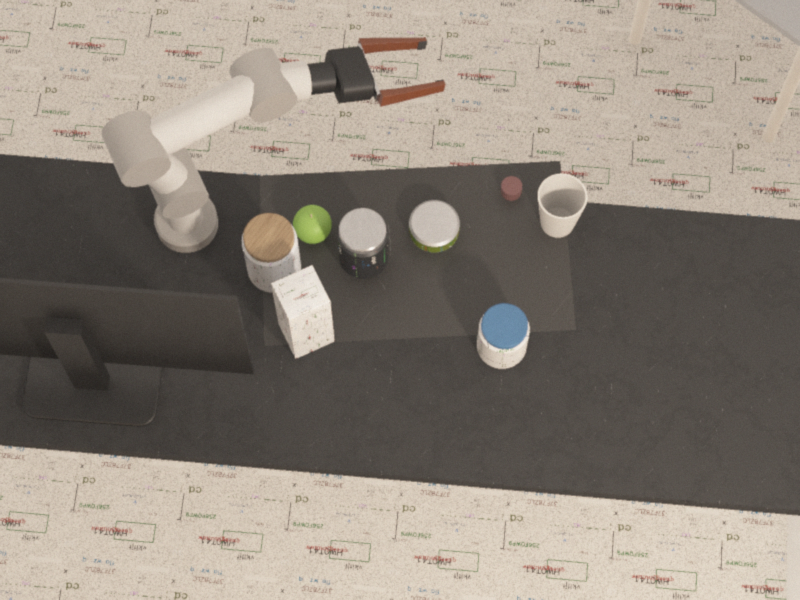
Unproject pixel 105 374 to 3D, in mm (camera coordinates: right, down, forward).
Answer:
(-477, 121, 2939)

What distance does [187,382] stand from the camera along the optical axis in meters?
2.988

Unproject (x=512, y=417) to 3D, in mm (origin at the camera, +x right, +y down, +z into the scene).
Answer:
(184, 192, 2965)

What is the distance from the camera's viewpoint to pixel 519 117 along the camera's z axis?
4.099 metres

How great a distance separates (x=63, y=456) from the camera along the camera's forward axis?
150.39 inches

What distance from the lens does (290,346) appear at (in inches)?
117.85

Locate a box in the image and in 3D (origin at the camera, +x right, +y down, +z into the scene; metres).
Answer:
(303, 311), at (-0.150, 0.018, 2.831)

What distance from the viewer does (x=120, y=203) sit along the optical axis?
10.178 feet

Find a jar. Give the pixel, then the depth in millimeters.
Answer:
[503, 335], 2905 millimeters

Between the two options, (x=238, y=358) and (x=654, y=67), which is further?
(x=654, y=67)

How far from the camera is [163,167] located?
2.761 meters

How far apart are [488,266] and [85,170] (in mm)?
713

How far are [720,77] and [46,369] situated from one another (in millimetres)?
1851

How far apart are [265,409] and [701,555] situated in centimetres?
119.3

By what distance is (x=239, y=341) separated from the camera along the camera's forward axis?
276.7 cm

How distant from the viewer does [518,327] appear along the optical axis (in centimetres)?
291.0

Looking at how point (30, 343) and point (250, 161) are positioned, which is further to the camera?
point (250, 161)

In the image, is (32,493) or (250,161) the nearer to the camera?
(32,493)

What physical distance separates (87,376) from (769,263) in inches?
45.24
